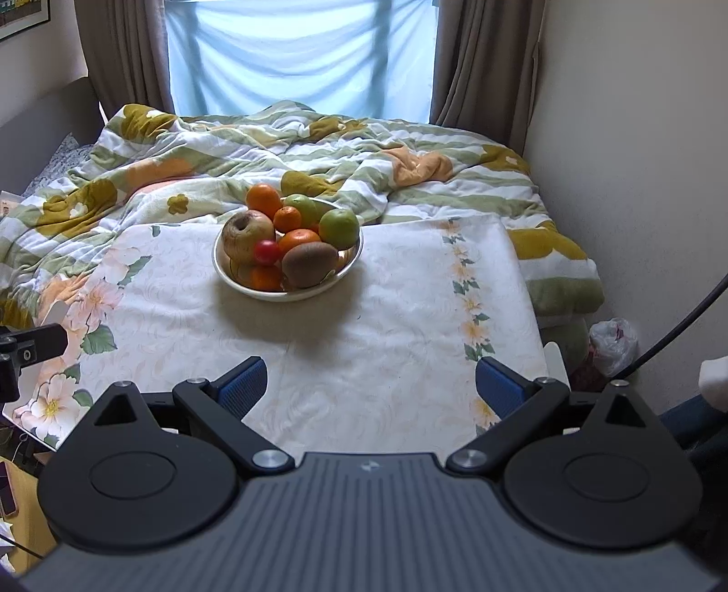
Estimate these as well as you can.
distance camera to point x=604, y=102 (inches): 27.8
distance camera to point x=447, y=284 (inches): 16.7
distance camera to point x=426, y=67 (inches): 52.4
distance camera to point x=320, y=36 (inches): 48.0
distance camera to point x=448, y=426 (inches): 11.7
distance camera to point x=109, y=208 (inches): 32.8
